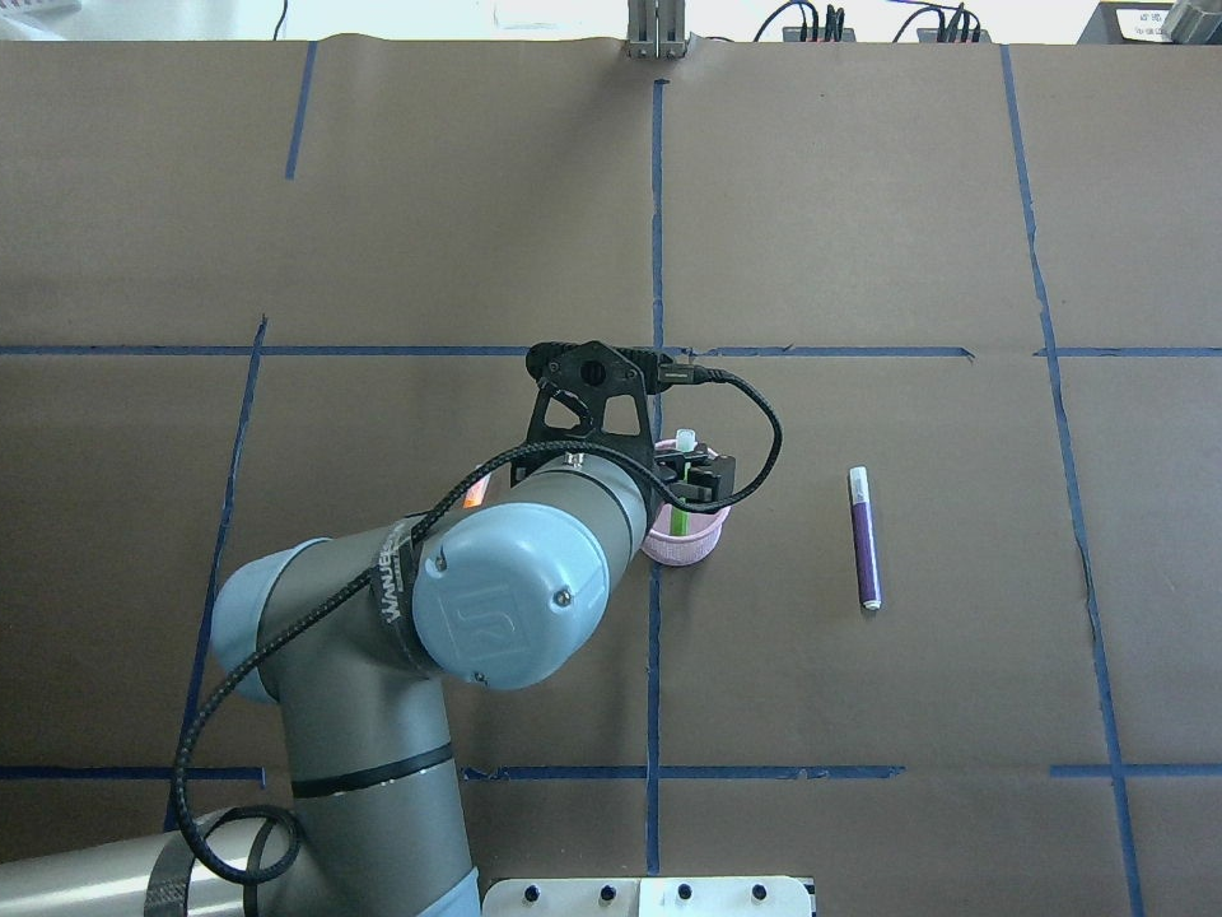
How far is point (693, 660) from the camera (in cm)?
79.0
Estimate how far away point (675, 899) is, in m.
0.710
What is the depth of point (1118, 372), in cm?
89.2
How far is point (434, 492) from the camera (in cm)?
84.5
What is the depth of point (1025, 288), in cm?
93.0
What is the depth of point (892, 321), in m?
0.911
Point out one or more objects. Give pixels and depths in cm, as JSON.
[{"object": "purple highlighter pen", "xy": [859, 478], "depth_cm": 85.2}, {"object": "aluminium frame post", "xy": [656, 29], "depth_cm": 99.2}, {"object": "small steel cup", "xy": [1189, 22], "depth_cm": 107.5}]
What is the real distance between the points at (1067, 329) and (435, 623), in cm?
75.4
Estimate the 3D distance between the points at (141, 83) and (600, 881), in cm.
99.3
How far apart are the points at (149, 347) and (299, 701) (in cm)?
64.1
